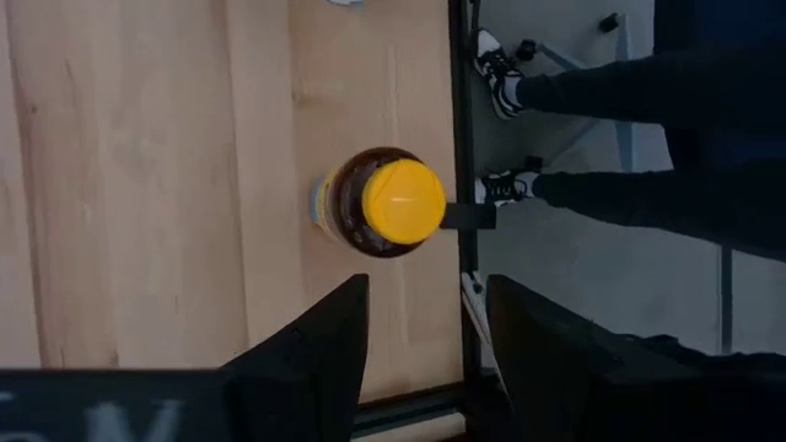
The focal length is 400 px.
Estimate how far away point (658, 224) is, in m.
0.90
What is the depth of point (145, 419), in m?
0.04
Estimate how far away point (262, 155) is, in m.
0.33
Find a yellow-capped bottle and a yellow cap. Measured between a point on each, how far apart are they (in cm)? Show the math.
Yellow-capped bottle: at (377, 200), depth ≈ 22.1 cm
Yellow cap: at (405, 203), depth ≈ 22.5 cm
Gap in the image plane ≈ 1.6 cm
Depth gap = 22.5 − 22.1 = 0.4 cm
Distance = √(gap in the image plane² + depth gap²) = √(1.6² + 0.4²) = 1.6 cm
